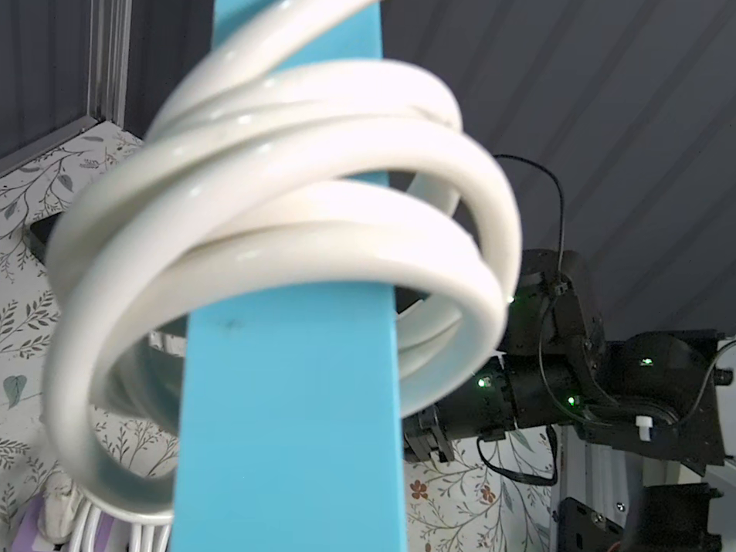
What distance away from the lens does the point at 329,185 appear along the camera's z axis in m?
0.070

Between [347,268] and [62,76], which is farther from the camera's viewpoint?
[62,76]

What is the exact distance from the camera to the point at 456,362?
94 millimetres

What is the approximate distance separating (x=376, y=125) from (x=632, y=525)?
0.477m

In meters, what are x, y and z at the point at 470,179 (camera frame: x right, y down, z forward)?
(0.014, -0.013, 0.082)

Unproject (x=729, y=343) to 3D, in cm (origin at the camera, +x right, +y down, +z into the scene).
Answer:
(21.4, 3.9, 35.9)

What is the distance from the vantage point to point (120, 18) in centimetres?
65.4

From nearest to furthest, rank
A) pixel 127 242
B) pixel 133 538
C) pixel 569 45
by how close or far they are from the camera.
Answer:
pixel 127 242, pixel 133 538, pixel 569 45

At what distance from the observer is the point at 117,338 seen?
0.218 ft

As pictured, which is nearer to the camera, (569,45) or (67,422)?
(67,422)

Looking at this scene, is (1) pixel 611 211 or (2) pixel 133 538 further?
(1) pixel 611 211

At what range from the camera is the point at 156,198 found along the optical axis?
0.208ft

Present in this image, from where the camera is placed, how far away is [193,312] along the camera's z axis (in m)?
0.071

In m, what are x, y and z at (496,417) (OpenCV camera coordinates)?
(0.092, 0.100, 0.411)

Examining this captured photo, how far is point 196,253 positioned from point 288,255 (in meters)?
0.012

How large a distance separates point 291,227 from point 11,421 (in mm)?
443

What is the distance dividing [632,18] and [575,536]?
1.520 ft

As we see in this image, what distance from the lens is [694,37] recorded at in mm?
533

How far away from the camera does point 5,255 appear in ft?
1.591

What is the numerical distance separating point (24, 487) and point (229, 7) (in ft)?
1.354

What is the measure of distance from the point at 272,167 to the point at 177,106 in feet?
0.065

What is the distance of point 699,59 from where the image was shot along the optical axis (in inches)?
21.27

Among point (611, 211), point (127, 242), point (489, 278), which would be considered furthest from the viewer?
point (611, 211)
